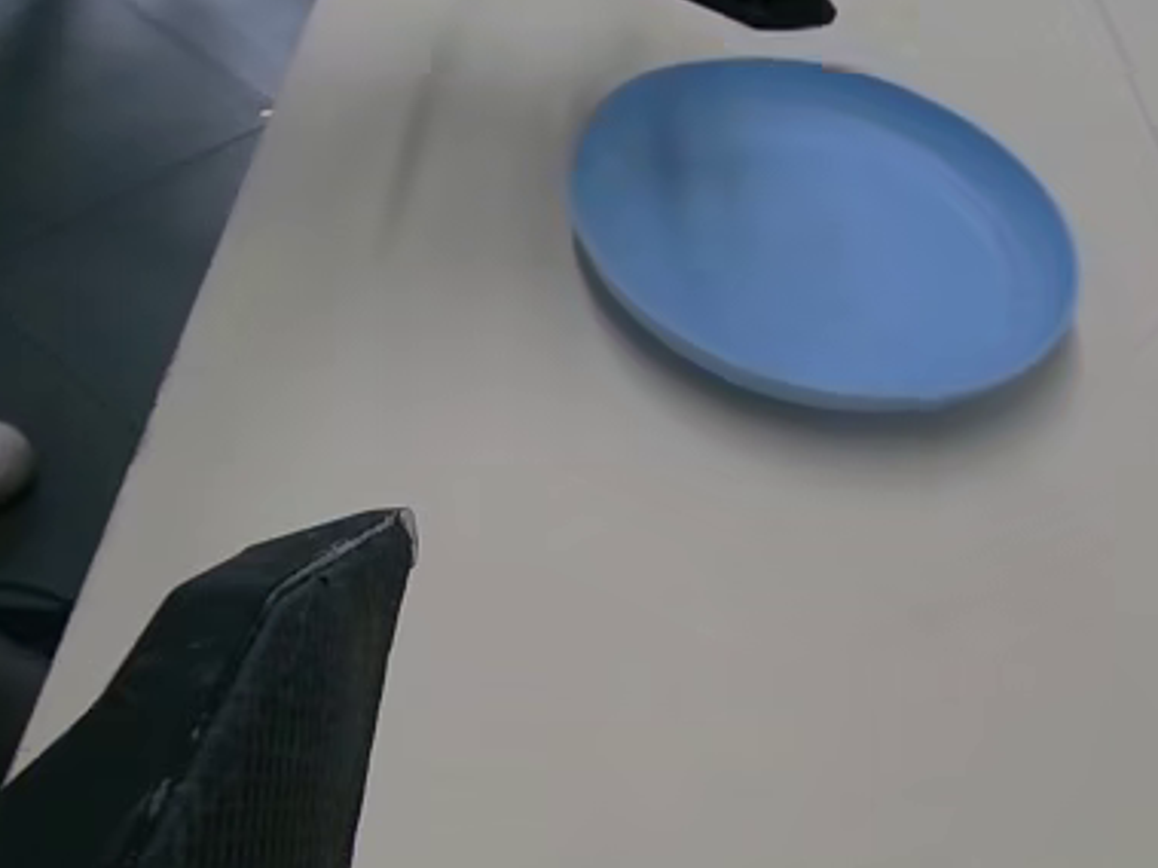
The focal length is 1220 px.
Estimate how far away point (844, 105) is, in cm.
47.4
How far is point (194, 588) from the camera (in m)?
0.08
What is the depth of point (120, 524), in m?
0.32
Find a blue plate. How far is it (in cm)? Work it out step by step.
Pixel: (802, 224)
Opposite edges: (574, 184), (1076, 291)
Apparent size = √((1076 − 574)² + (291 − 184)²) = 513 px
Real size ≈ 17.6 cm
Distance from the camera = focal length × real size ÷ apparent size = 1220 × 17.6 ÷ 513 = 41.9 cm
